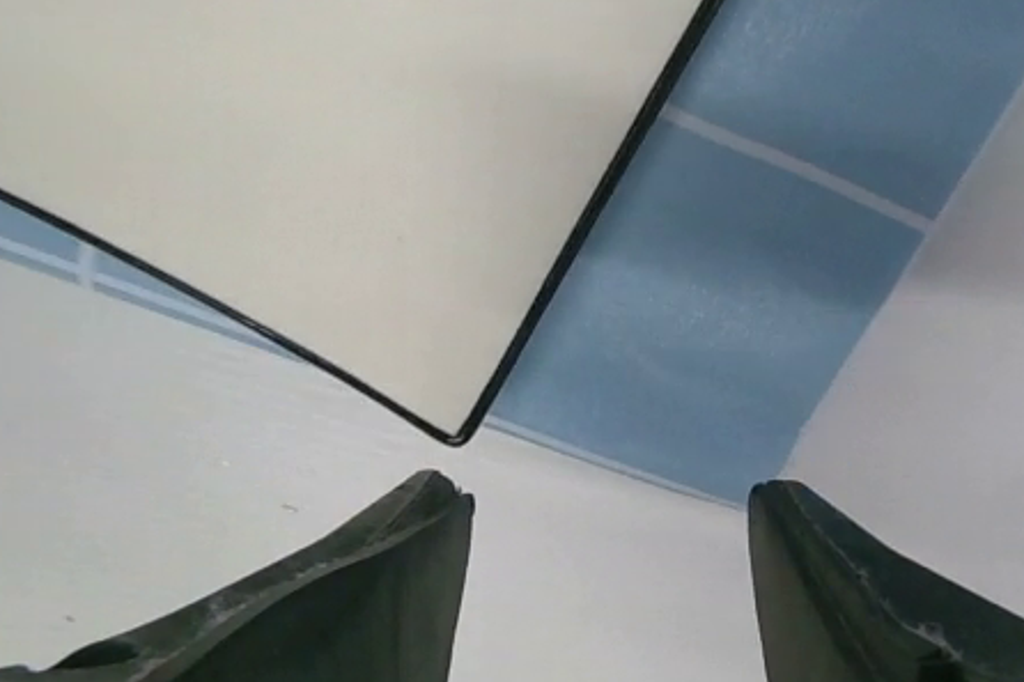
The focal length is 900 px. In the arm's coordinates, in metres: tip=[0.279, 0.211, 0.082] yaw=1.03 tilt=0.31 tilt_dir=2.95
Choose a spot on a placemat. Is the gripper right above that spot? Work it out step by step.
Placemat: pixel (811, 223)
Where the gripper would land: (638, 323)
Offset right in the picture ~ 0.034 m
Offset up in the picture ~ 0.024 m
Picture right, in the arm's axes = (cos(yaw), sin(yaw)) = (cos(1.03), sin(1.03)) = (0.515, 0.857)
Picture up, in the arm's axes = (-sin(yaw), cos(yaw)) = (-0.857, 0.515)
Move = offset right * picture right + offset up * picture up = 0.034 * (0.515, 0.857) + 0.024 * (-0.857, 0.515) = (-0.003, 0.041) m
Target = tip + move = (0.279, 0.211) + (-0.003, 0.041) = (0.276, 0.252) m
Distance to move = sqrt((-0.003)**2 + 0.041**2) = 0.041 m
Lined up (within 0.02 m)? 0.041 >= 0.02, so no
